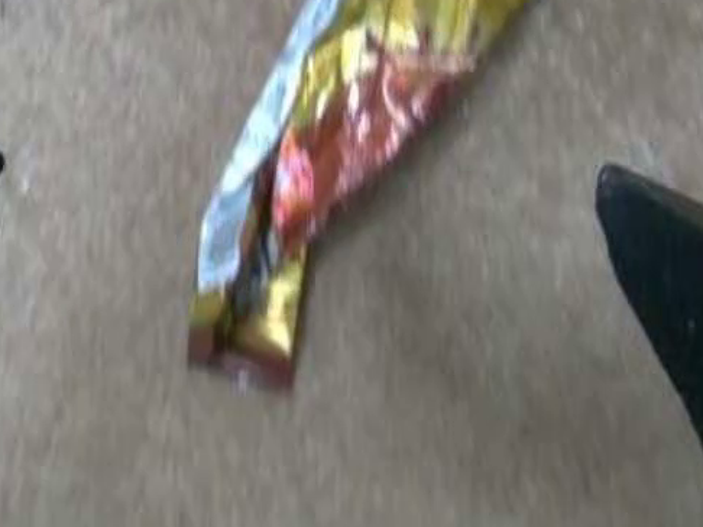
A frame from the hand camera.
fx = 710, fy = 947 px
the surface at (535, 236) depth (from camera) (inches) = 10
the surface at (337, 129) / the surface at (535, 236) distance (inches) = 3
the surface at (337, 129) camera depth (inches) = 9
